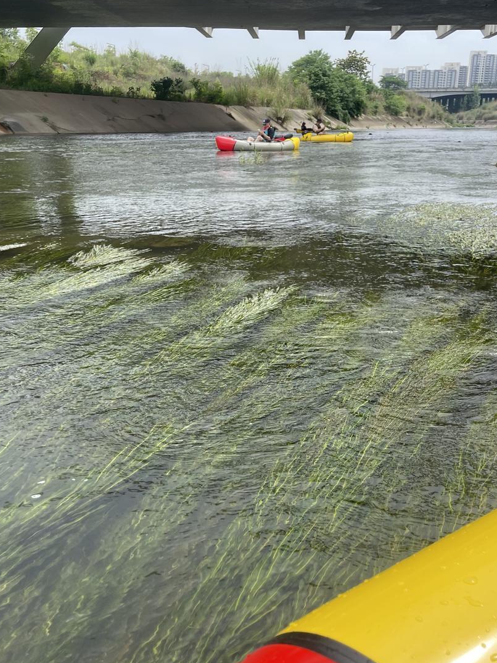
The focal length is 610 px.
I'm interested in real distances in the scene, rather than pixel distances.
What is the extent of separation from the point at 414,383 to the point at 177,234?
4261 millimetres

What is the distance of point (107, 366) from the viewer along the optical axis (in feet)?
10.8

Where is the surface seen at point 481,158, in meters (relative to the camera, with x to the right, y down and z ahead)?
(6.80, -5.03, 17.91)

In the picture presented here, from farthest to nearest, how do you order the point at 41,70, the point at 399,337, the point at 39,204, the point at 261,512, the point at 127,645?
the point at 41,70 → the point at 39,204 → the point at 399,337 → the point at 261,512 → the point at 127,645

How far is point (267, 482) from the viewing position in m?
2.28

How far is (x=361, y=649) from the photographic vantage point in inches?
39.7

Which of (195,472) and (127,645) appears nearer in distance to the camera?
(127,645)

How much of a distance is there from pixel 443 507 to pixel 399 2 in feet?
77.6

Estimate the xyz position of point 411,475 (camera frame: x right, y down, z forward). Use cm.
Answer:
(63, 55, 230)

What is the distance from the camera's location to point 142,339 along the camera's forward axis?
145 inches

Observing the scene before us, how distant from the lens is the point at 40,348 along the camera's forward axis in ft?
11.6

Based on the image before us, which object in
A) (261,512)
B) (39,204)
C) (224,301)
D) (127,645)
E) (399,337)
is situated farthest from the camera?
(39,204)

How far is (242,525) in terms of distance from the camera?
205cm

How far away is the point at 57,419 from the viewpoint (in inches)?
108

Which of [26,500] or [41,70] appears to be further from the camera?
[41,70]

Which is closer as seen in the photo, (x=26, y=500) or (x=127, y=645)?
(x=127, y=645)

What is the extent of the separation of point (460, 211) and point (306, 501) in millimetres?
6789

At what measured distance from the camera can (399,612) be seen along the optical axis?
42.9 inches

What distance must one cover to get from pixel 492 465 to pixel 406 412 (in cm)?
52

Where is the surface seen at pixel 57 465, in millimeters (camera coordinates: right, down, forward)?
(-750, 527, 2390)

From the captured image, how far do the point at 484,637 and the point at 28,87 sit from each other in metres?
31.8

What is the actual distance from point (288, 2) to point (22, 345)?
72.2ft

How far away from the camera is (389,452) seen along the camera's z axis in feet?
8.08
